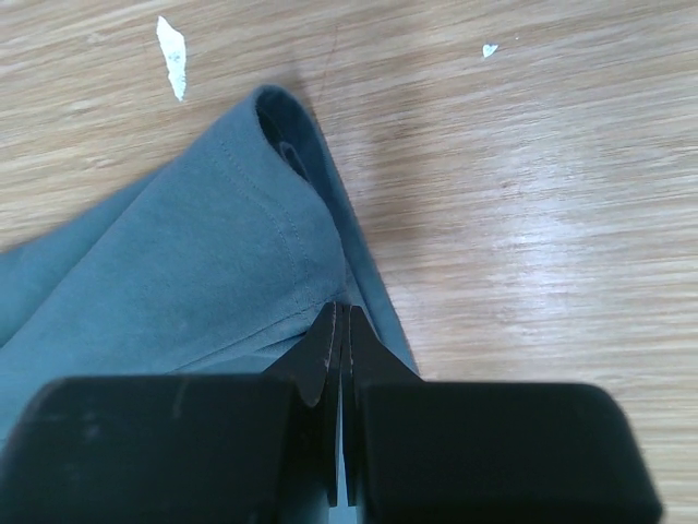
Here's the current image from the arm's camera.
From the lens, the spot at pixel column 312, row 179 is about seven inches away.
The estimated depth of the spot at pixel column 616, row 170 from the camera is six inches.
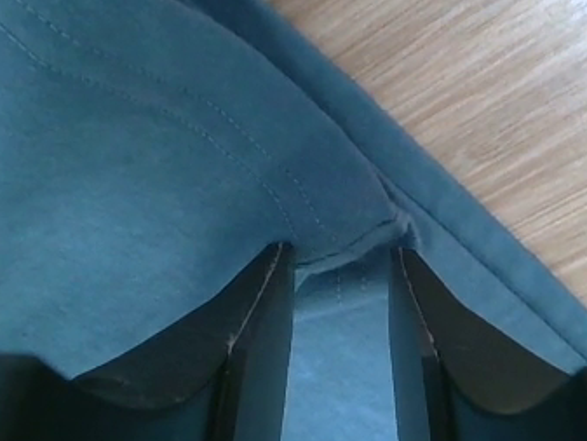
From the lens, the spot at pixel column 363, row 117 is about six inches away.
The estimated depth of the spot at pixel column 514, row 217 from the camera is six inches.
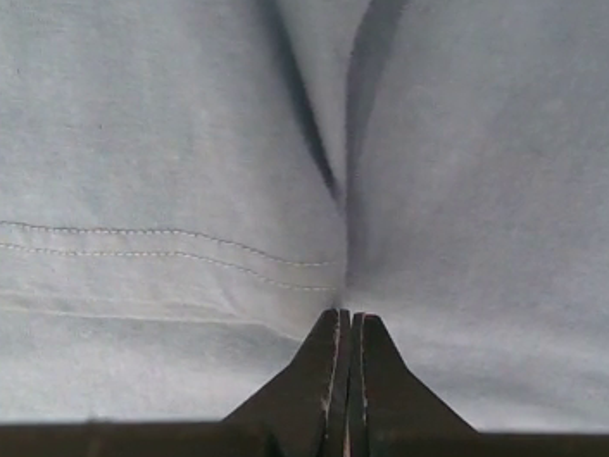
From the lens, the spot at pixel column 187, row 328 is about seven inches away.
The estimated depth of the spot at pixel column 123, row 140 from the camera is six inches.
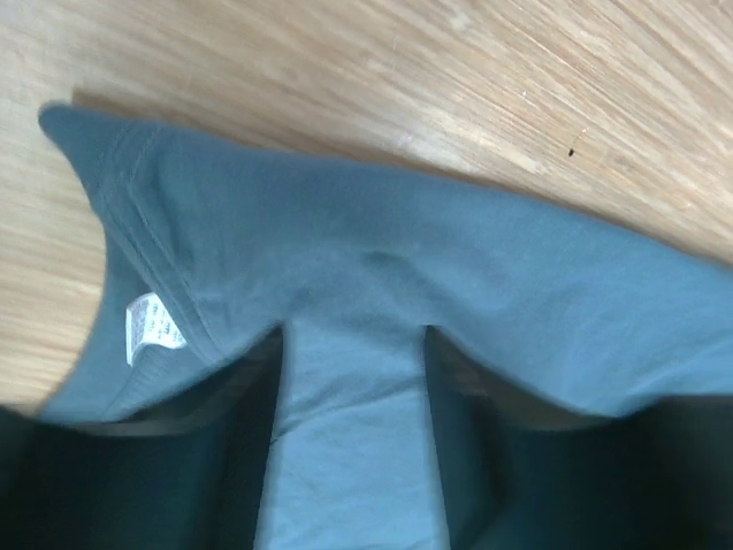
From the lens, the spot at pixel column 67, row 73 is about five inches away.
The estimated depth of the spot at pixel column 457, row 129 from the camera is seven inches.
